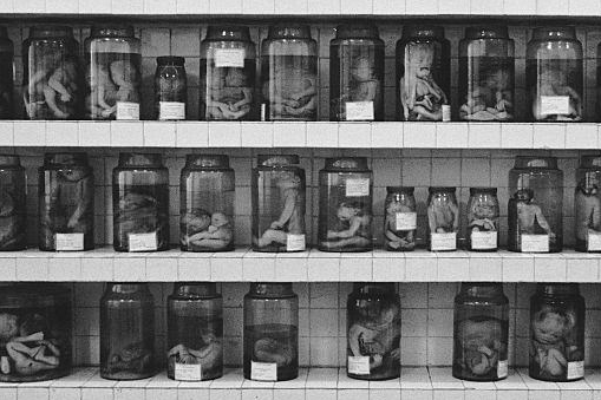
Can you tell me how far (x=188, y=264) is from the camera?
2.81 metres

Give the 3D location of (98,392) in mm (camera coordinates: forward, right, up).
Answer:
(2855, -654, -627)

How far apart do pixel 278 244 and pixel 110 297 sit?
630 millimetres

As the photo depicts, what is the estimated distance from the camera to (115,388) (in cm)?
286

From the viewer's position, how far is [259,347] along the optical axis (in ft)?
9.50

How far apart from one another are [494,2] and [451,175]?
67 cm

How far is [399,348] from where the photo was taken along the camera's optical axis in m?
2.92

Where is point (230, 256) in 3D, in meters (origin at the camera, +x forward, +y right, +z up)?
(2.81, -0.22, -0.18)

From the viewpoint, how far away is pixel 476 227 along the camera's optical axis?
282cm

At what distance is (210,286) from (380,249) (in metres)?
0.61

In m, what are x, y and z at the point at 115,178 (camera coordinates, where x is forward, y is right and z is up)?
(2.97, -0.62, 0.07)

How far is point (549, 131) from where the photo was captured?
269cm

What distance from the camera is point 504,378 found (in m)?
2.86

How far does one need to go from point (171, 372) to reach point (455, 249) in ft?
3.40

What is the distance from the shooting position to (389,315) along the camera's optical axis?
2.89m

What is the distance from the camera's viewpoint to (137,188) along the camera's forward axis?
2933mm

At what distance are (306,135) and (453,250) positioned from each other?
2.04 feet

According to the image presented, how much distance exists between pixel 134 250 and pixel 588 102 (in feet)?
5.56
